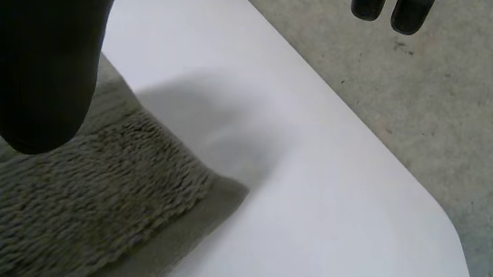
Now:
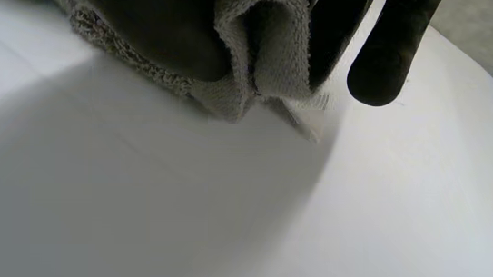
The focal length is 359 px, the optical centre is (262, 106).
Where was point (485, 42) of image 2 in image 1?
[447, 180]
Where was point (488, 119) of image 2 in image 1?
out of view
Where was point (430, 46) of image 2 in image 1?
[385, 188]
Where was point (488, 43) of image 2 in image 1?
[450, 182]
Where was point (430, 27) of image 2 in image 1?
[390, 155]
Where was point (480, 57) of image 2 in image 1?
[440, 195]
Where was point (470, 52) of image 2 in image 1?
[430, 187]
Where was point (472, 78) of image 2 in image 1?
[427, 233]
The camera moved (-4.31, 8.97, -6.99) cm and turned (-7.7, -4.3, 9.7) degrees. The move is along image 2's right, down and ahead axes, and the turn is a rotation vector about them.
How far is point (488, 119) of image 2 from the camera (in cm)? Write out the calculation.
Same point in image 1: out of view, so can't triangulate
Depth ~ 38.7 cm
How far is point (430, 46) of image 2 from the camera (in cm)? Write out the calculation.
Same point in image 1: (385, 188)
Lens distortion: small
With the camera's turn undone = (385, 188) rotated by (7.7, 4.3, -9.7) degrees = (422, 116)
Parallax in y = 116 - 46 = 70 px
Pixels from centre = 116 - 106 = 10 px
Depth = (focal length * move down - pixels from centre * move ahead) / parallax = (359 * 8.97 - 10 * (-6.99)) / 70 = (3220.23 - (-69.9)) / 70 = 3290.13 / 70 = 47.0 cm
